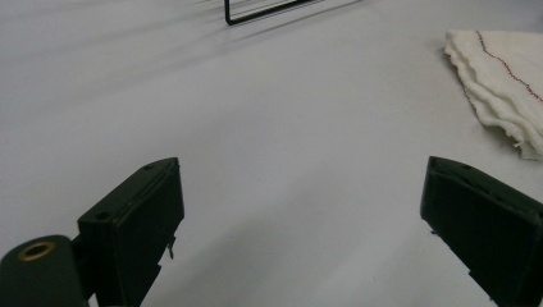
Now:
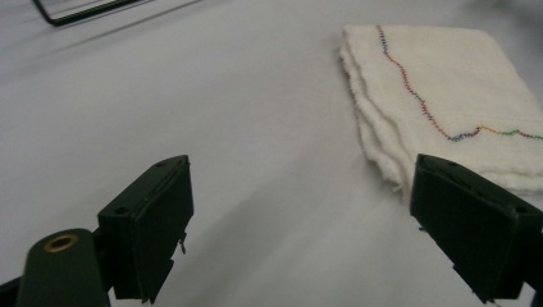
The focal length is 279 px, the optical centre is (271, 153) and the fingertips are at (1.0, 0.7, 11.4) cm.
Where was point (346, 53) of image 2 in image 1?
[452, 50]
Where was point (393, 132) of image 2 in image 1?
[507, 105]
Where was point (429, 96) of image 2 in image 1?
[532, 81]
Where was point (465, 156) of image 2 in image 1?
out of view
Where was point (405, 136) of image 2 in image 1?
[520, 107]
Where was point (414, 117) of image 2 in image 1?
[523, 95]
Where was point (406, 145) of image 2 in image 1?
[522, 113]
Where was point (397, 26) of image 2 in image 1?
[493, 31]
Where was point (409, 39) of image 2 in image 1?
[504, 41]
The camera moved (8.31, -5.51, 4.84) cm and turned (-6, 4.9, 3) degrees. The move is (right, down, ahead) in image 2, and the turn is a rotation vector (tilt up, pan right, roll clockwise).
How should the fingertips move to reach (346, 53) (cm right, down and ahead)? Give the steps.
In image 1: (452, 50)
Lens distortion: small
Corrected for the turn = (452, 50) rotated by (6, -4.9, -3) degrees = (421, 13)
Parallax in x = 421 - 346 = 75 px
Pixels from centre = 421 - 271 = 150 px
Depth = (focal length * move right - pixels from centre * move ahead) / parallax = (279 * 8.31 - 150 * 4.84) / 75 = (2318.49 - 726) / 75 = 1592.49 / 75 = 21.2 cm
Right of the camera = (x - centre x) * depth / focal length = (346 - 271) * 21.2 / 279 = 5.7 cm
Down from the camera = (y - centre y) * depth / focal length = (53 - 153) * 21.2 / 279 = -7.6 cm
From the fingertips = (right, down, depth) - fingertips = (5.7, -7.6, 21.2) - (1.0, 0.7, 11.4) = (4.7, -8.3, 9.8) cm
Between the fingers? no
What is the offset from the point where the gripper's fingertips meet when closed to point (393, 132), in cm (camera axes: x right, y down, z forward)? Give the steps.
In image 1: (507, 105)
Lens distortion: small
Corrected for the turn = (507, 105) rotated by (6, -4.9, -3) degrees = (471, 67)
Parallax in x = 471 - 393 = 78 px
Pixels from centre = 471 - 271 = 200 px
Depth = (focal length * move right - pixels from centre * move ahead) / parallax = (279 * 8.31 - 200 * 4.84) / 78 = (2318.49 - 968) / 78 = 1350.49 / 78 = 17.3 cm
Right of the camera = (x - centre x) * depth / focal length = (393 - 271) * 17.3 / 279 = 7.6 cm
Down from the camera = (y - centre y) * depth / focal length = (132 - 153) * 17.3 / 279 = -1.3 cm
From the fingertips = (right, down, depth) - fingertips = (7.6, -1.3, 17.3) - (1.0, 0.7, 11.4) = (6.6, -2.0, 5.9) cm
Between the fingers? no
